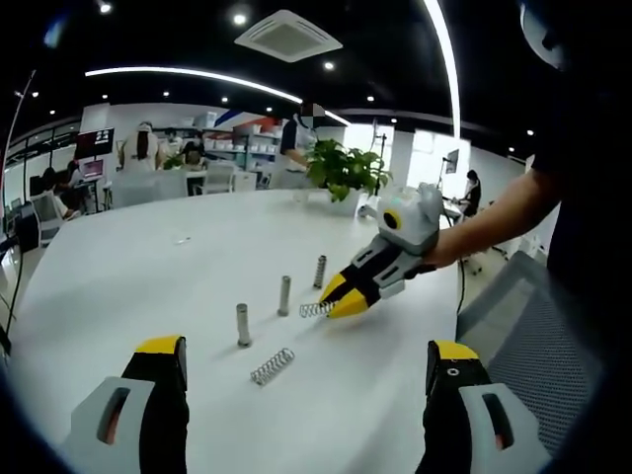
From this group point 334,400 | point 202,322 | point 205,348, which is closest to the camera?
point 334,400

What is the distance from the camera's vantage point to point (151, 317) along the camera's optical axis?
0.685 feet

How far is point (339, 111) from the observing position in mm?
4897

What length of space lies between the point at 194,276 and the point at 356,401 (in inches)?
12.31

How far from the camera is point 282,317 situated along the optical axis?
270 millimetres

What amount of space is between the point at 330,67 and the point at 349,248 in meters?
4.13

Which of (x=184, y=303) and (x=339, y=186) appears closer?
(x=184, y=303)

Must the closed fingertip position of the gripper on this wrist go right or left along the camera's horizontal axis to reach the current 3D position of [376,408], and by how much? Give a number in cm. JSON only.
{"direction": "right", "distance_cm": 5.8}

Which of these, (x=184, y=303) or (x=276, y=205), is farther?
(x=276, y=205)

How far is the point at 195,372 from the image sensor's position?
0.16 metres

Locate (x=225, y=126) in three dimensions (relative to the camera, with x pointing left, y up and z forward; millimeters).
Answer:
(2138, 2915, 4223)

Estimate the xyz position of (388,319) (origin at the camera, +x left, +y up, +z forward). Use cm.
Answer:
(-11.3, -11.1, 28.5)

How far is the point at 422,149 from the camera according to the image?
4.44 m

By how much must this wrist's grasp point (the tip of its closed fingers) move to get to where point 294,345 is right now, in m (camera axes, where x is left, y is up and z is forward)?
(0.025, -0.058, 0.110)

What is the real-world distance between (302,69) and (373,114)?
233.2 cm

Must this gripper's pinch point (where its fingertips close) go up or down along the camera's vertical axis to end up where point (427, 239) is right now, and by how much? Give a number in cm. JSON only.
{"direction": "up", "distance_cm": 6.6}

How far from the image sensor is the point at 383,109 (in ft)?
13.90

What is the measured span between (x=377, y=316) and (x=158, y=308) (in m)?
0.32

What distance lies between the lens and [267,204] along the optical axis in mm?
932

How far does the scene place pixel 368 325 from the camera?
27.2cm

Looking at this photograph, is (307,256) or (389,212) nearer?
(389,212)

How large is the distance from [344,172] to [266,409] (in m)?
0.86

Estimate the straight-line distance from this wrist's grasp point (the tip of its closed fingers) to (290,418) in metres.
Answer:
0.10

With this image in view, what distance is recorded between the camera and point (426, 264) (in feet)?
0.81

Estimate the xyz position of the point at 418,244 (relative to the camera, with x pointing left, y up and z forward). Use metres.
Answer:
(-0.123, 0.001, 0.222)

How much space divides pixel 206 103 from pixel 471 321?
224.64 inches

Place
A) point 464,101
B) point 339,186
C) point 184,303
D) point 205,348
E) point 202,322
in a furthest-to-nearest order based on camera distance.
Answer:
point 464,101
point 339,186
point 184,303
point 202,322
point 205,348
